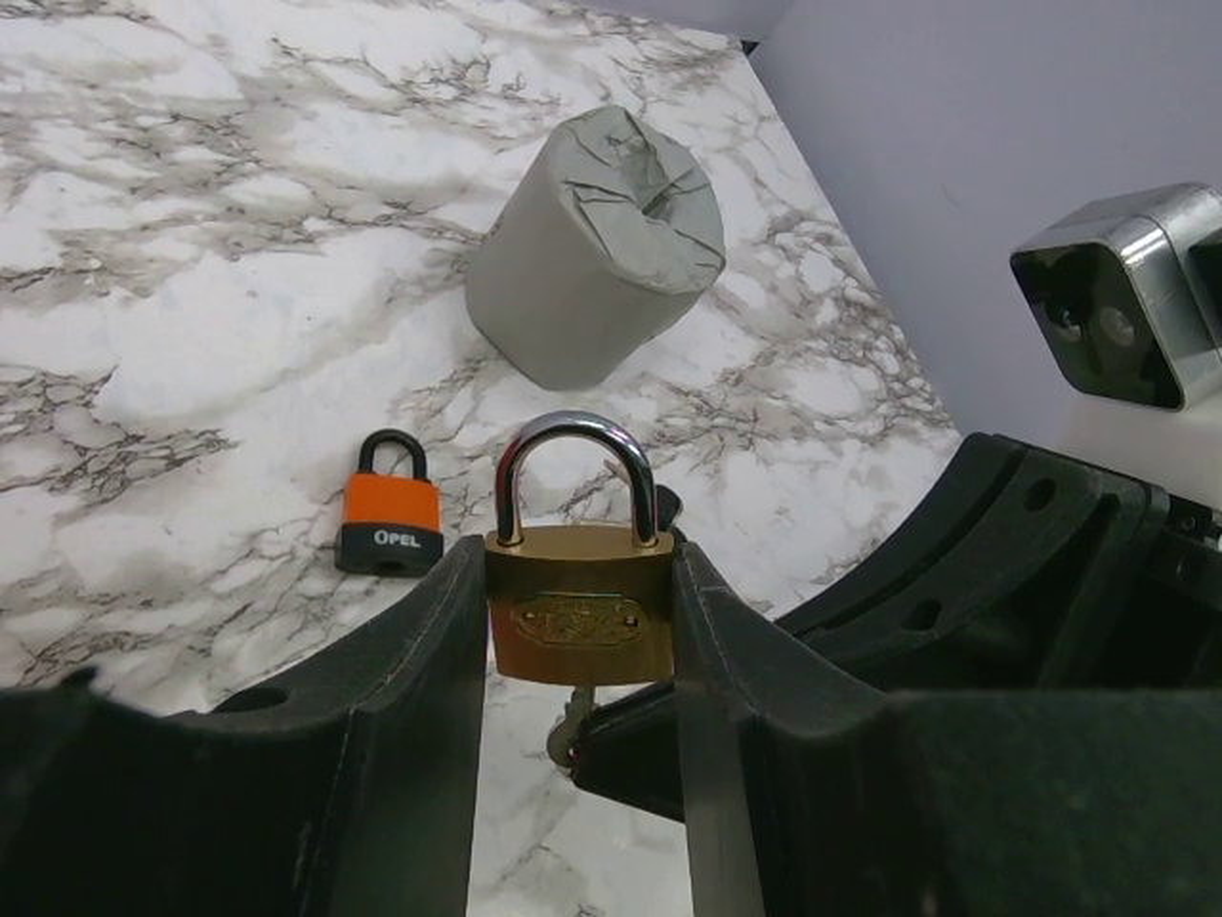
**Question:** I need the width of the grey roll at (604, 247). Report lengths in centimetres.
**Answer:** Around 10.3 cm.

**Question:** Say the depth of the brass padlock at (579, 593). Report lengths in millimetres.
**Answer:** Around 141 mm.

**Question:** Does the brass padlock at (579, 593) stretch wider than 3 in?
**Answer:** No.

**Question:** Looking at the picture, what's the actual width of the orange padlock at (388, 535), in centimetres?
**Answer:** Around 4.1 cm.

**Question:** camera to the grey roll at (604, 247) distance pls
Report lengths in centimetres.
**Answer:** Around 34.1 cm.

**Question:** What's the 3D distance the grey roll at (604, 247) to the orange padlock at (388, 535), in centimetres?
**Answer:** Around 16.1 cm.

